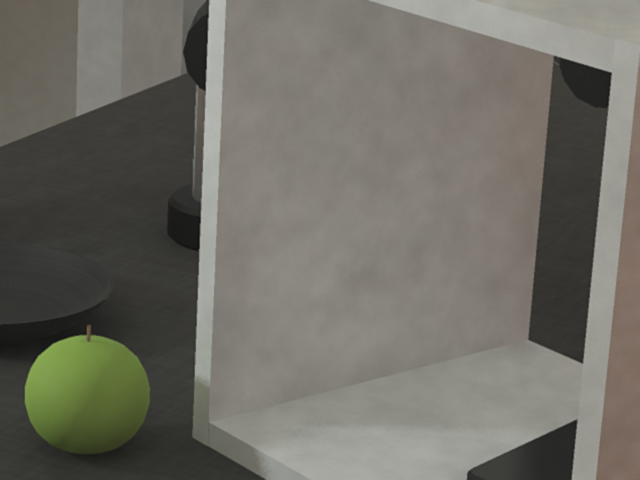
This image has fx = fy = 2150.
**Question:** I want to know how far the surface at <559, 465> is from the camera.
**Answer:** It's about 1.31 m away.

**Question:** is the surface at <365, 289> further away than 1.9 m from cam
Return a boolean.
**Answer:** false

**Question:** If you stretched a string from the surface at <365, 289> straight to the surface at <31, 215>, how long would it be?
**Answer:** Close to 0.48 m.

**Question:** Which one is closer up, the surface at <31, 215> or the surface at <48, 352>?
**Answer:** I'd say the surface at <48, 352>.

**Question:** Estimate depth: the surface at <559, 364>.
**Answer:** It's 1.50 m away.

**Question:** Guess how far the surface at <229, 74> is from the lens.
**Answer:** Close to 1.30 m.

